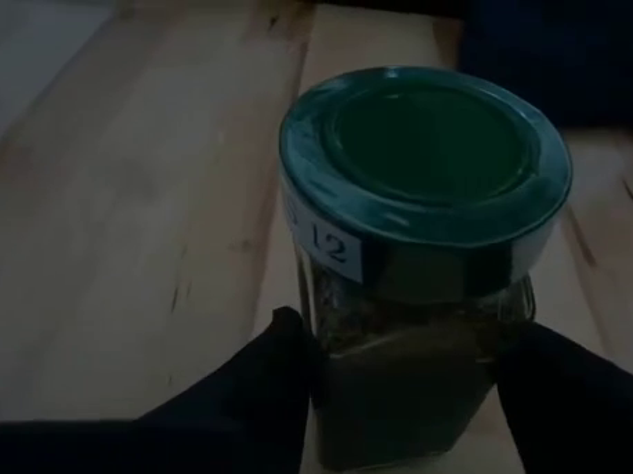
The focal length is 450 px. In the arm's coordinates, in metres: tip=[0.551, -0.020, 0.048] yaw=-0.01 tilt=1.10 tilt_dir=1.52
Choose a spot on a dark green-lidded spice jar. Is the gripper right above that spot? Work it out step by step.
Dark green-lidded spice jar: at (423, 152)
Going straight down, the gripper lands at: (412, 327)
Error right in the picture ≈ -0.006 m, ignoring height (the point only appears right of the landing spot because of the viewpoint)
Error up in the picture ≈ -0.001 m
Picture right, in the arm's axes = (cos(yaw), sin(yaw)) = (cos(-0.01), sin(-0.01)) = (1.000, -0.010)
Picture up, in the arm's axes = (-sin(yaw), cos(yaw)) = (0.010, 1.000)
Move = error right × picture right + error up × picture up = -0.006 × (1.000, -0.010) + (-0.001) × (0.010, 1.000) = (-0.006, -0.001) m
Goal = tip + move = (0.551, -0.020) + (-0.006, -0.001) = (0.545, -0.021) m
Length of the move = √((-0.006)² + (-0.001)²) = 0.006 m
Lined up (within 0.02 m)? 0.006 < 0.02, so yes
